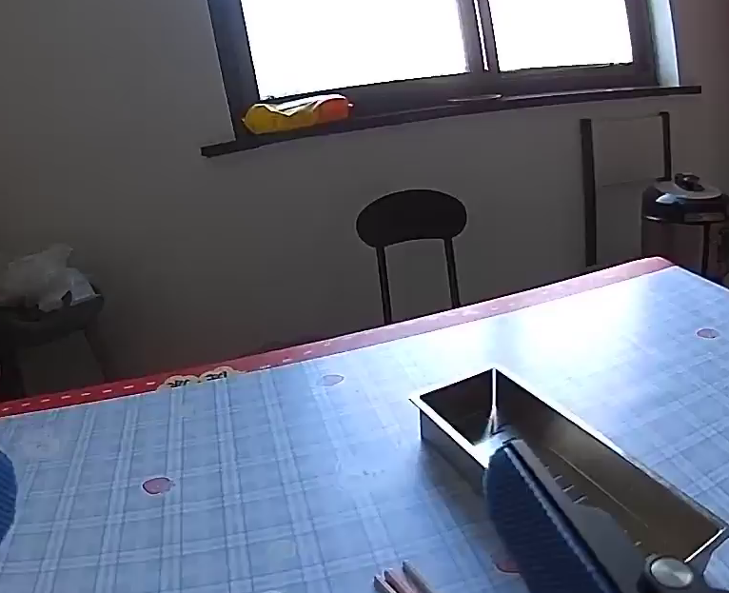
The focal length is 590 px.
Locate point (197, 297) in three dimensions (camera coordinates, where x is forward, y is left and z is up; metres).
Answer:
(1.377, 0.402, -0.002)

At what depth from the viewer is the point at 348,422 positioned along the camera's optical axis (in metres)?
0.56

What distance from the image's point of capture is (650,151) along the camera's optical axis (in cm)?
164.8

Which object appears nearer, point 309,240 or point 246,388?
point 246,388

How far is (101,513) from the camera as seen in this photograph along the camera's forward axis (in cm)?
44.2

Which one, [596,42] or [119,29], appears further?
[596,42]

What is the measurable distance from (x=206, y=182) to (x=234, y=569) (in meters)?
1.07

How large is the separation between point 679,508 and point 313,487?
0.950ft

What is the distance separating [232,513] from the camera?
443 millimetres

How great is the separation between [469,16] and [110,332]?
128.2 centimetres

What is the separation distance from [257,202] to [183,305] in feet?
1.01

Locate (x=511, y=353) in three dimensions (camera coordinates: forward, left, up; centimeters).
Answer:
(64.6, -16.7, -6.3)

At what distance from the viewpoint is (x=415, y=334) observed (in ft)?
2.36

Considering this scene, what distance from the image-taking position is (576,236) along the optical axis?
5.436ft

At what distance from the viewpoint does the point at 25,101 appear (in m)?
1.13

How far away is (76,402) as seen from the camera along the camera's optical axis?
63.2 centimetres

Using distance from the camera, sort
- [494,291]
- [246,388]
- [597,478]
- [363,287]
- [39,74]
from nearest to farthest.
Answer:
1. [597,478]
2. [246,388]
3. [39,74]
4. [363,287]
5. [494,291]

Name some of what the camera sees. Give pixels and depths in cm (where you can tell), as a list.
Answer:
- steel perforated tray (453, 416)
- blue plaid tablecloth (158, 440): 54.9 cm
